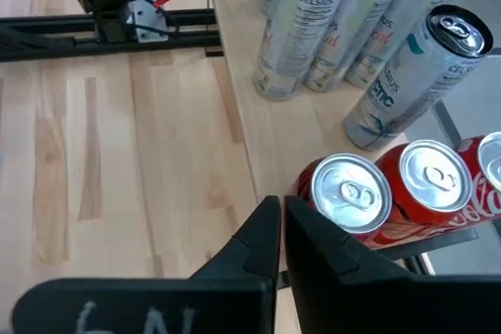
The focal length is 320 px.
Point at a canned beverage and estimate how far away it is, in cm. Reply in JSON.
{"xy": [449, 44], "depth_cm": 23.2}
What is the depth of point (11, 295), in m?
0.375
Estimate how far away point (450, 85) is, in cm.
25.3
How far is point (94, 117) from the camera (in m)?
0.489
